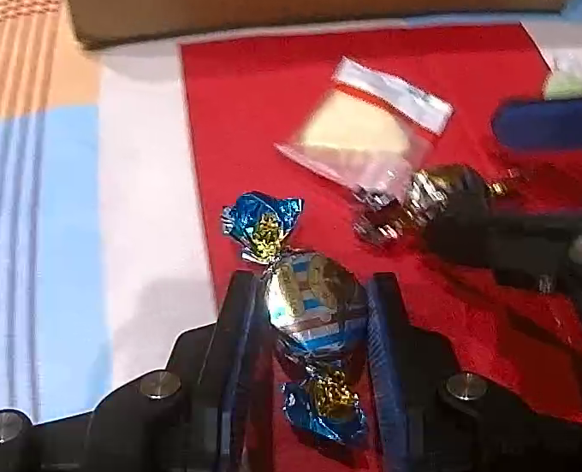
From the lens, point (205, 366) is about 0.09 meters away.
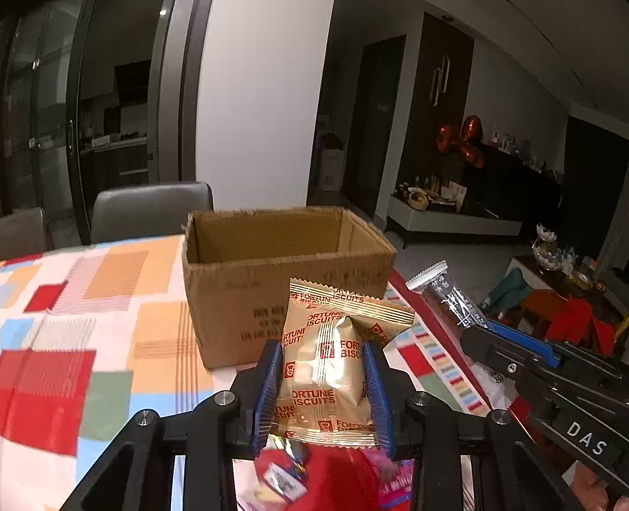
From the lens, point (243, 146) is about 1.25 meters away.
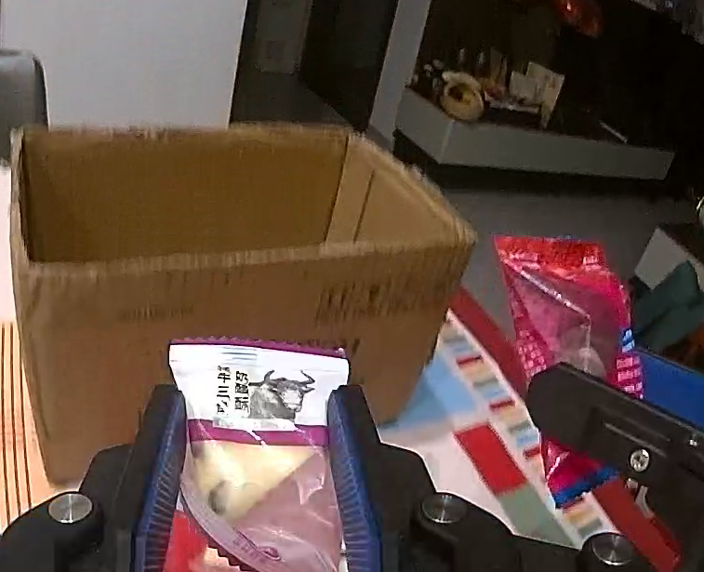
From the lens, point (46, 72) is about 1.13 meters away.
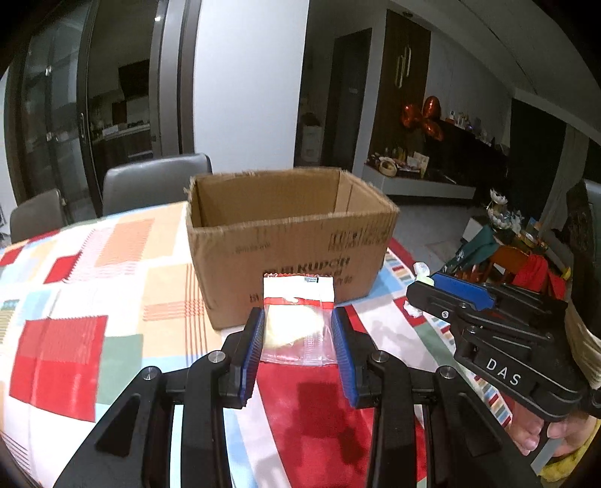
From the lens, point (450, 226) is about 2.23 meters away.
